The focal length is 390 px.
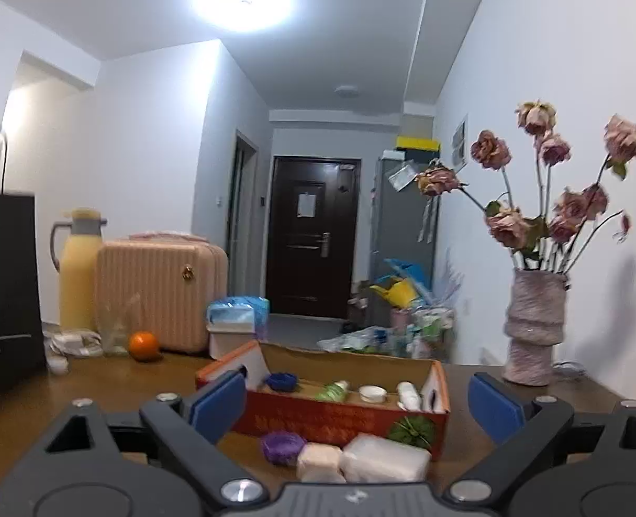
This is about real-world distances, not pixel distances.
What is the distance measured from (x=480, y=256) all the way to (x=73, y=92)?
3931 millimetres

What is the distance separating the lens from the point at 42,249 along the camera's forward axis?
311.1 centimetres

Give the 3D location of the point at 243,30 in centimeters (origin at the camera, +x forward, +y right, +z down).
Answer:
(279.4, -65.5, -188.3)

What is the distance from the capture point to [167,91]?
117.35 inches

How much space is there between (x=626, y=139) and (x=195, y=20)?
310.7 centimetres

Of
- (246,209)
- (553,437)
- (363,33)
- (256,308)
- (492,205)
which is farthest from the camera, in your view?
(246,209)

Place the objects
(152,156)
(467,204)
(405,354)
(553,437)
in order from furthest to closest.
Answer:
(152,156), (405,354), (467,204), (553,437)

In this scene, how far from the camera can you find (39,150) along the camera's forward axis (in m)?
3.137

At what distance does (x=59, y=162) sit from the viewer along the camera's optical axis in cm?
309.9

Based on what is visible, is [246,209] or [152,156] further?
[246,209]

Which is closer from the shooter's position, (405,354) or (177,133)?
(405,354)

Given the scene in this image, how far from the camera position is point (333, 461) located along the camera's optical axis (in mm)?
360

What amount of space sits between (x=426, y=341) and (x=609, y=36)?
6.233 ft

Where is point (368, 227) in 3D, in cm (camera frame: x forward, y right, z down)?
(497.5, 64.7, -40.5)

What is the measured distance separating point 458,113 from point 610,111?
1998 mm

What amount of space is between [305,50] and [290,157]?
6.657 ft

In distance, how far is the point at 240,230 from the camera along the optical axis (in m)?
4.371

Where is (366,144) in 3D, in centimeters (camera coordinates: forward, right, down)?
(494.1, 61.4, -149.4)

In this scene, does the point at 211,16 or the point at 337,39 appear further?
the point at 337,39

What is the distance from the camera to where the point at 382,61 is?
3217 millimetres

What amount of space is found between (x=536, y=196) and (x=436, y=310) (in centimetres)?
120.2

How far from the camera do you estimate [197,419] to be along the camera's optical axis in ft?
0.298

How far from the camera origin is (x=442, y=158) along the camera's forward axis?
3.081 m
